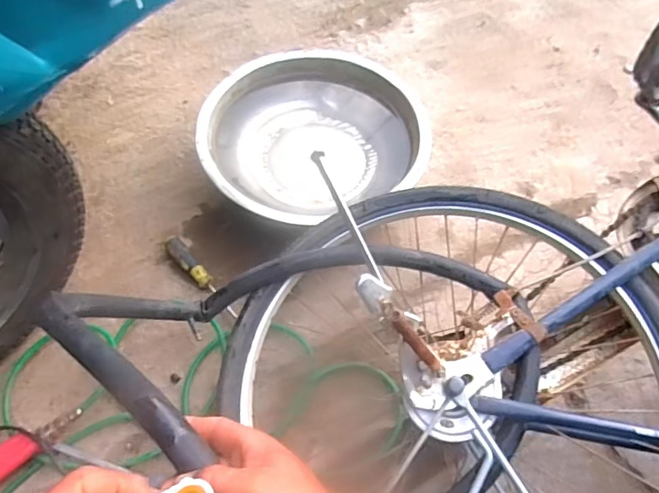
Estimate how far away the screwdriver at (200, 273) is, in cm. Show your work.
Edge pixels: (167, 239), (237, 315)
Real size across the view ≈ 15.7 cm
Size in the image = √((237 - 167)² + (315 - 239)²) = 103 px
Focal length ≈ 500 px
Depth = focal length × real size / size in the image = 500 × 15.7 / 103 = 76.2 cm
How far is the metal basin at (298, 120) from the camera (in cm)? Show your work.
Edge pixels: (195, 139), (432, 139)
Real size across the view ≈ 41.9 cm
Size in the image = 432 - 195 = 237 px
Depth = focal length × real size / size in the image = 500 × 41.9 / 237 = 88.4 cm
